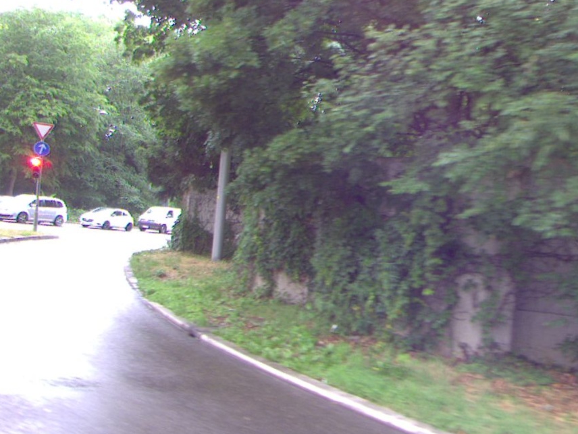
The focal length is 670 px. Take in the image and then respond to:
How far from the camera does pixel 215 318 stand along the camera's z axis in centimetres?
1233

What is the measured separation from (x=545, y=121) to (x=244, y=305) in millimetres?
8896

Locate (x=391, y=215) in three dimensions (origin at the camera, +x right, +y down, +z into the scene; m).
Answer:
(1.66, -0.04, 10.73)

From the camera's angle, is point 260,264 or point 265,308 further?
point 260,264

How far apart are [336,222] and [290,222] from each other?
150 inches

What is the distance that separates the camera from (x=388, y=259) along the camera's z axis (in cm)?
985

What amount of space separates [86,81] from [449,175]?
5999 centimetres

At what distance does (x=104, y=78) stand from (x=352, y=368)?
64796mm

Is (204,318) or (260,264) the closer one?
(204,318)

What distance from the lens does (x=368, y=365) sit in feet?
28.3

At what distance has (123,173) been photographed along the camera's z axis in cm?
7095

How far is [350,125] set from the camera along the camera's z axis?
7977mm

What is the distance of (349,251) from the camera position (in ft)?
35.4

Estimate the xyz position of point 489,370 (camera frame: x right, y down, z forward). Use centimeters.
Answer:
(281, 207, 898)

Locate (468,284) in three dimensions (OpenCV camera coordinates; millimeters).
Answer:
(2724, 982, 9859)

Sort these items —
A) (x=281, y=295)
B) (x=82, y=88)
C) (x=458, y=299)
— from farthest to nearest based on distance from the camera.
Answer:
(x=82, y=88), (x=281, y=295), (x=458, y=299)

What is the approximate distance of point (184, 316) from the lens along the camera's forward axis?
1281 centimetres

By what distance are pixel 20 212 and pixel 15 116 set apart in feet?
66.3

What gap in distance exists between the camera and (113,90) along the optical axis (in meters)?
70.0

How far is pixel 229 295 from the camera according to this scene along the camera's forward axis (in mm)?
14818

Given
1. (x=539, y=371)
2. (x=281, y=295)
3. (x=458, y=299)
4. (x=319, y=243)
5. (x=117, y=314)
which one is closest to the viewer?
(x=539, y=371)

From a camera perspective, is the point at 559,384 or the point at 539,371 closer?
the point at 559,384

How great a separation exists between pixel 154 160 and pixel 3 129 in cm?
3501
